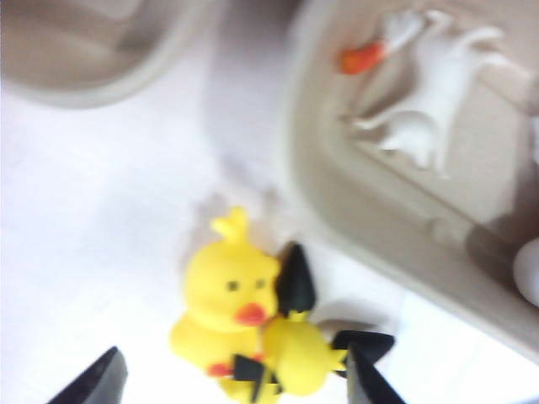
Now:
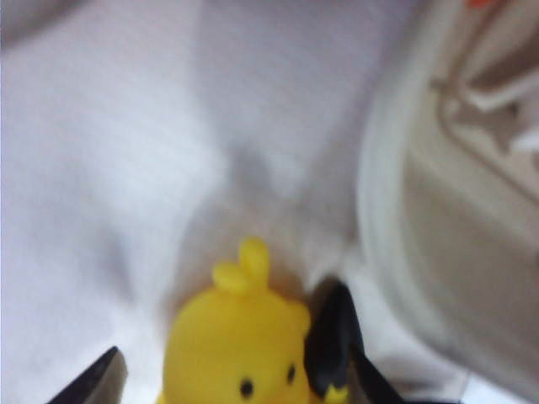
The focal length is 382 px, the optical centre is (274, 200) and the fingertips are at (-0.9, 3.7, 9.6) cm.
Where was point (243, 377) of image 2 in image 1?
[228, 280]
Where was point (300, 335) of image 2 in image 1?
[270, 271]
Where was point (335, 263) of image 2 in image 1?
[295, 232]
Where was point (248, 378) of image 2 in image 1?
[231, 280]
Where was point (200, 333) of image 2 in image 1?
[204, 259]
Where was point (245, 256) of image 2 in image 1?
[233, 216]
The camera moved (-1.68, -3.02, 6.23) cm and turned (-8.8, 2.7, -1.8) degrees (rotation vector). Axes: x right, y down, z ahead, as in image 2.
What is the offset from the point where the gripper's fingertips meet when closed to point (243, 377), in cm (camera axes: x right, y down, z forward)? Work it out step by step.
Same point in image 1: (228, 280)
Lens distortion: small
Corrected for the turn = (228, 280) rotated by (8.8, -2.7, 1.8) degrees = (209, 219)
Parallax in y = 219 - 377 = -158 px
Pixels from centre = 219 - 200 = 19 px
Depth = (focal length × move down - pixels from centre × move ahead) / parallax = (382 × (-3.02) - 19 × 6.23) / (-158) = (-1153.64 - 118.37) / (-158) = -1272.01 / (-158) = 8.1 cm
Right of the camera = (x - centre x) × depth / focal length = (243 - 274) × 8.1 / 382 = -0.7 cm
Down from the camera = (y - centre y) × depth / focal length = (377 - 200) × 8.1 / 382 = 3.8 cm
From the fingertips = (right, down, depth) - fingertips = (-0.7, 3.8, 8.1) - (-0.9, 3.7, 9.6) = (0.2, 0.1, -1.5) cm
Is that point where the fingertips would close? yes
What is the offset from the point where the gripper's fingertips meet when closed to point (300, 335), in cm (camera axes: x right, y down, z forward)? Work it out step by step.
Same point in image 1: (270, 271)
Lens distortion: small
Corrected for the turn = (270, 271) rotated by (8.8, -2.7, 1.8) degrees = (251, 211)
Parallax in y = 211 - 335 = -124 px
Pixels from centre = 211 - 200 = 11 px
Depth = (focal length × move down - pixels from centre × move ahead) / parallax = (382 × (-3.02) - 11 × 6.23) / (-124) = (-1153.64 - 68.53) / (-124) = -1222.17 / (-124) = 9.9 cm
Right of the camera = (x - centre x) × depth / focal length = (300 - 274) × 9.9 / 382 = 0.7 cm
Down from the camera = (y - centre y) × depth / focal length = (335 - 200) × 9.9 / 382 = 3.5 cm
From the fingertips = (right, down, depth) - fingertips = (0.7, 3.5, 9.9) - (-0.9, 3.7, 9.6) = (1.6, -0.2, 0.3) cm
Is that point where the fingertips would close? yes
